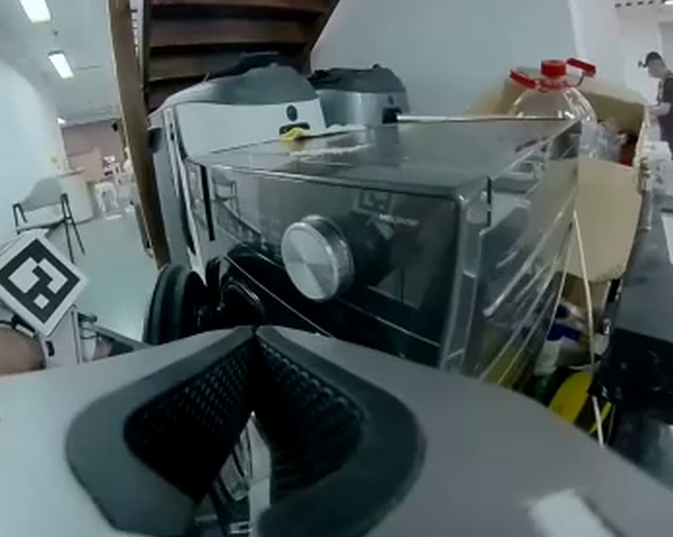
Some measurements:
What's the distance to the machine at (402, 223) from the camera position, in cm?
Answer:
17.1 cm
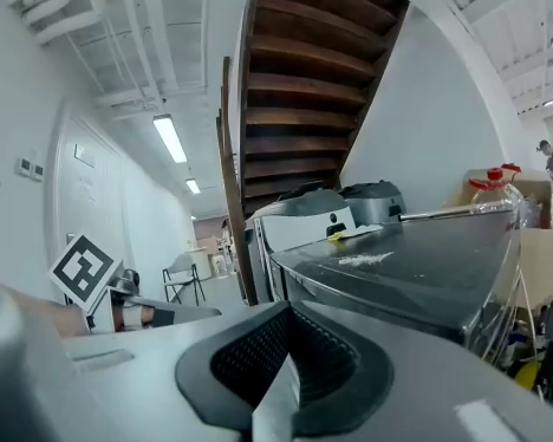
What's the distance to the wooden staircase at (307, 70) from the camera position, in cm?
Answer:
105.9 cm
